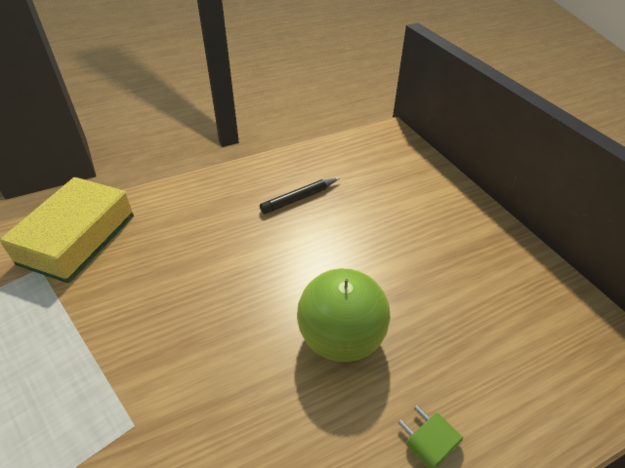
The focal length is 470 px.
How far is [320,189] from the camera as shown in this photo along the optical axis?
0.586m

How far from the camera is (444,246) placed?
528mm

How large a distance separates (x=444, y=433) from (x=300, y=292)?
189 mm

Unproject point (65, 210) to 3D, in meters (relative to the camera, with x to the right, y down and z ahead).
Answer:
(-0.267, -0.026, 0.507)

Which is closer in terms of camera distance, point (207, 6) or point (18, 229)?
point (18, 229)

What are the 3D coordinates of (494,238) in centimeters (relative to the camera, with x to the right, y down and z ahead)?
(20.9, 0.5, 53.8)

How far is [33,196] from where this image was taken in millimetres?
1855

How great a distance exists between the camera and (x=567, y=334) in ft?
1.465

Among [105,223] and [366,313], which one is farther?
[105,223]

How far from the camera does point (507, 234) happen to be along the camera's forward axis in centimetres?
54.3

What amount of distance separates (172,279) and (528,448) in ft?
1.186

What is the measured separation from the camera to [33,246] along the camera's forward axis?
1.537 feet

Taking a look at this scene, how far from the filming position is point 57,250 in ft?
1.526

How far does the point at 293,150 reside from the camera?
65.8 centimetres

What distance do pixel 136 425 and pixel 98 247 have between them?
0.705 ft

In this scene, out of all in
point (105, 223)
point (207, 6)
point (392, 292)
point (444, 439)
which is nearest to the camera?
point (444, 439)

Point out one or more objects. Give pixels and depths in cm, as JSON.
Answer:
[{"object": "charger", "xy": [432, 439], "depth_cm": 36.1}, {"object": "sponge", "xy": [68, 229], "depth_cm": 48.6}, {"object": "marker", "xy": [296, 195], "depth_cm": 57.0}]

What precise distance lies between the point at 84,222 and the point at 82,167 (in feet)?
5.177
